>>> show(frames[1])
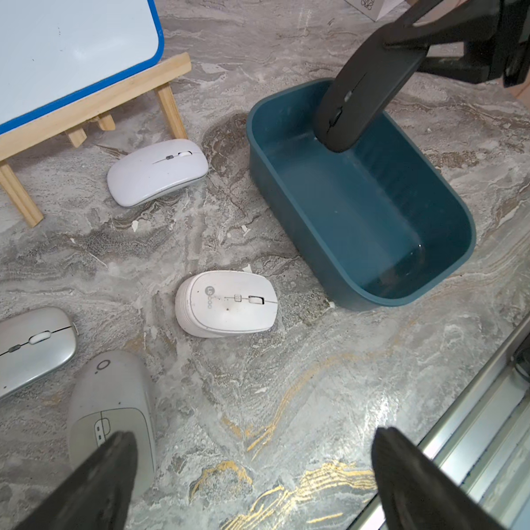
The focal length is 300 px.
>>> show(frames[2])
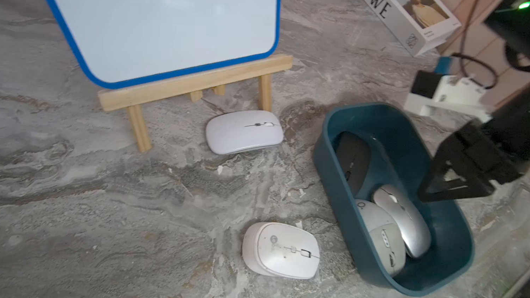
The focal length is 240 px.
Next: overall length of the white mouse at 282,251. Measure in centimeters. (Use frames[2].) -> Best guess, 9.8cm.
